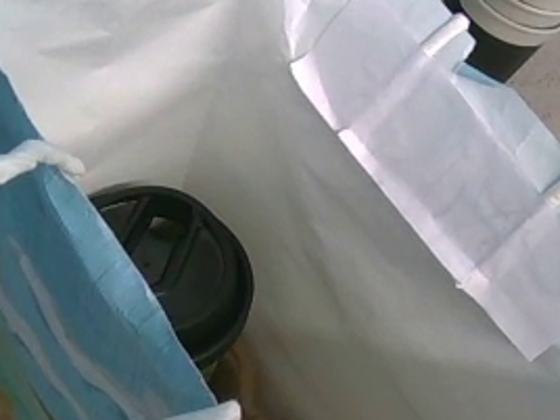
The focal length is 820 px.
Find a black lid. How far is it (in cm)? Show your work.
Location: (168, 266)
Endpoints: (143, 186), (238, 337)
Size in the image = √((238 − 143)² + (337 − 186)²) = 178 px
Physical size ≈ 7.4 cm
Depth = focal length × physical size ÷ size in the image = 820 × 7.4 ÷ 178 = 34.1 cm
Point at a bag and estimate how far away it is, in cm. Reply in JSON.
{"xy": [387, 172], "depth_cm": 27.3}
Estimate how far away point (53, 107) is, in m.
0.28
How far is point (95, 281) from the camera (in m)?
0.17
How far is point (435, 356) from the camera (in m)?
0.31
